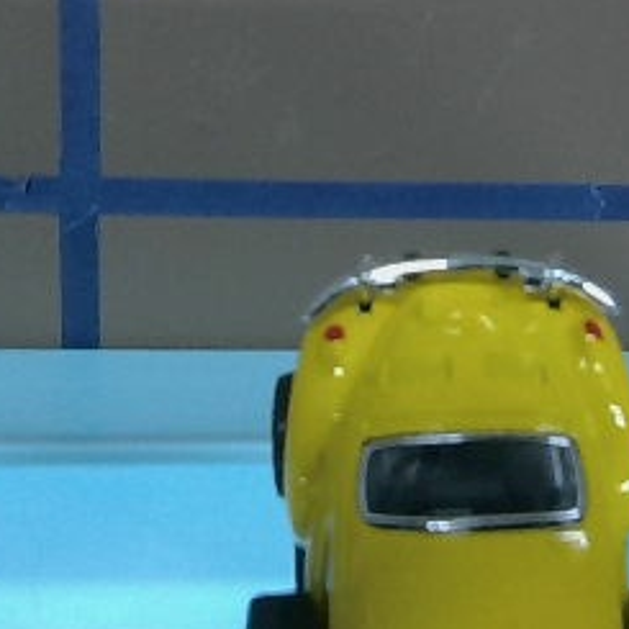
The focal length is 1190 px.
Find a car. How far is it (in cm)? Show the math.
Location: (458, 419)
Opposite edges: (299, 551), (627, 551)
Size in the image = 627 - 299 = 328 px
Actual size ≈ 4.0 cm
Distance from the camera = focal length × actual size / size in the image = 1190 × 4.0 / 328 = 14.5 cm
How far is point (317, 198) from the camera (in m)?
0.32
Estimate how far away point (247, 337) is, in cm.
32.0
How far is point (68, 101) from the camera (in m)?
0.31
